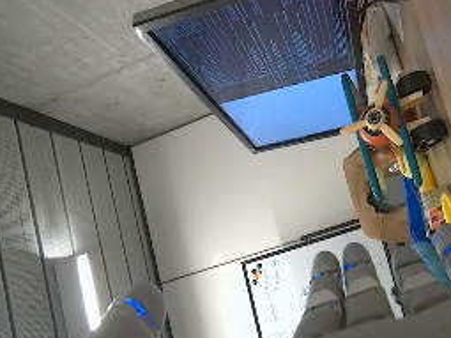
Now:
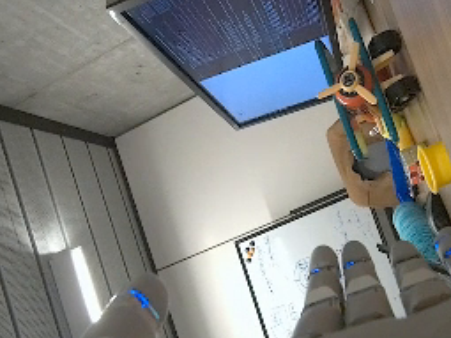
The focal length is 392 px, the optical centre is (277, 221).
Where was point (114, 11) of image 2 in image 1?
[140, 30]
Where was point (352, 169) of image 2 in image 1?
[367, 200]
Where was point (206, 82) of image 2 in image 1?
[227, 105]
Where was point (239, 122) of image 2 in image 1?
[257, 146]
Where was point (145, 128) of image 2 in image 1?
[162, 140]
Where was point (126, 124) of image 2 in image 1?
[143, 135]
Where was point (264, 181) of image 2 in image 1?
[276, 204]
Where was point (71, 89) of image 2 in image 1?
[93, 97]
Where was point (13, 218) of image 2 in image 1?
[23, 220]
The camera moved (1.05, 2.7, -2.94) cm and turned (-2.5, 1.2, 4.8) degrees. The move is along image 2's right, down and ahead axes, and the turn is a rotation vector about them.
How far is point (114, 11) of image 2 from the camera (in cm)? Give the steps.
Same point in image 1: (140, 30)
Lens distortion: small, but non-square pixels can throw off triangulation
Estimated depth: about 68.1 cm
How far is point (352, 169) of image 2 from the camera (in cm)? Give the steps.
Same point in image 1: (367, 200)
Lens distortion: small
Without the rotation = (367, 200) rotated by (2.5, -1.2, -4.8) degrees = (356, 176)
Parallax in y = 176 - 169 = 7 px, too small to triangulate
Estimated depth: about 193.5 cm
